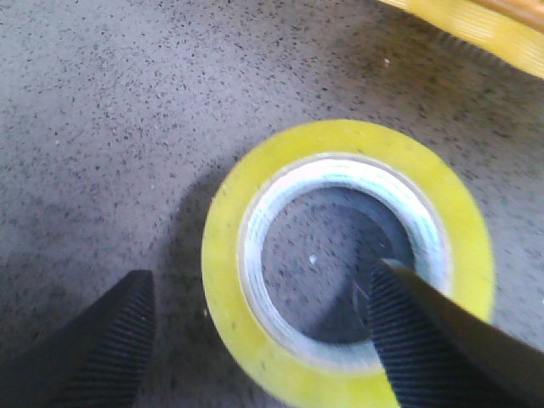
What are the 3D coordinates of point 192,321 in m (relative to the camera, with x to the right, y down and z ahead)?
(-0.041, 0.071, 0.217)

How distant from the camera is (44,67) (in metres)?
0.268

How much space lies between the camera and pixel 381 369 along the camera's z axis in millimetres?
160

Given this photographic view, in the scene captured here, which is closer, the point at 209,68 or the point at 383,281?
the point at 383,281

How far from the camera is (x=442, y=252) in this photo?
173 mm

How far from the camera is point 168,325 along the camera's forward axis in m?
0.218

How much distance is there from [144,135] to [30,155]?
0.072 metres

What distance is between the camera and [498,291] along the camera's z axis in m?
0.201

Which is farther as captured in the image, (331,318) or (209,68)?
(209,68)

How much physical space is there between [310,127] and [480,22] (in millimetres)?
96

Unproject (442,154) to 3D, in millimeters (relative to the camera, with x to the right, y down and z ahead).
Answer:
(89, -16, 219)

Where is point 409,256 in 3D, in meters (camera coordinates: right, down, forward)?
(0.069, 0.036, 0.211)

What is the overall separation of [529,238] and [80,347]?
0.672 ft

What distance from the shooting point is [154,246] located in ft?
0.755

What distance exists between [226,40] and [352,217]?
0.431 ft

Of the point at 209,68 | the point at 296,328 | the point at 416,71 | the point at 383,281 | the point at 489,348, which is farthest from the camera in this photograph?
the point at 209,68

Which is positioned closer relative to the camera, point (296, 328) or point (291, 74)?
point (296, 328)

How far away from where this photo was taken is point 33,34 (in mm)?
276

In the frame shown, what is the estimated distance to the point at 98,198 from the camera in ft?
0.793

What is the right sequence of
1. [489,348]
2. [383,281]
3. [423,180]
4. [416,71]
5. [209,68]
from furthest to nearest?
[209,68]
[416,71]
[423,180]
[383,281]
[489,348]

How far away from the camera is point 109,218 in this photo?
0.779 feet

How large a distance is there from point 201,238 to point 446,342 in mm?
167

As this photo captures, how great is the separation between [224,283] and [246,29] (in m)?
0.158
